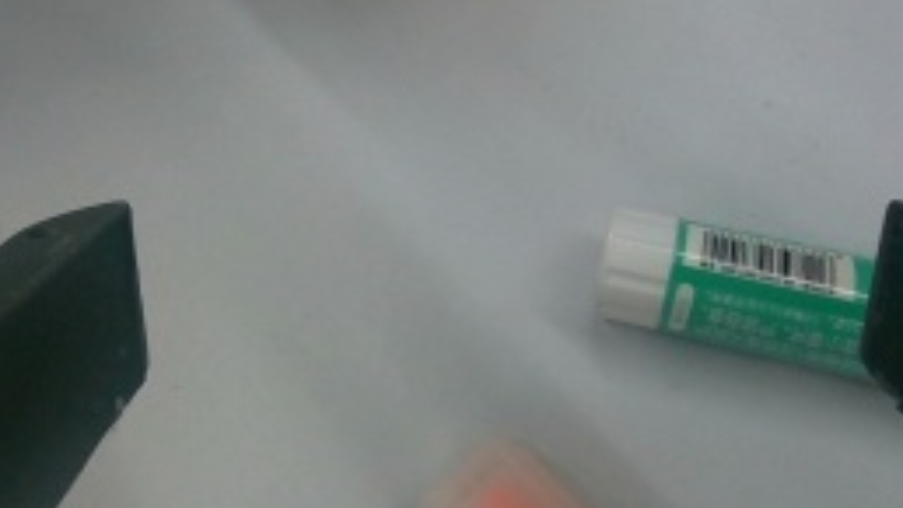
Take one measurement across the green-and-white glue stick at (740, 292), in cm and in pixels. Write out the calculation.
Physical span ≈ 2.4 cm
Edge pixels: (728, 347), (755, 231)
Span in pixels = √((755 - 728)² + (347 - 231)²) = 119 px
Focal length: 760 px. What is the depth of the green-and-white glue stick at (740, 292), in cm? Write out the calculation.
Depth = focal length × physical span / span in pixels = 760 × 2.4 / 119 = 15.3 cm
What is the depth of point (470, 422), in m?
0.170
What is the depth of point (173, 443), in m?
0.177
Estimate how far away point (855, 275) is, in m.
0.149
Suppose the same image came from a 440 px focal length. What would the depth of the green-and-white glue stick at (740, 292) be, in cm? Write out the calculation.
Depth = focal length × physical span / span in pixels = 440 × 2.4 / 119 = 8.9 cm
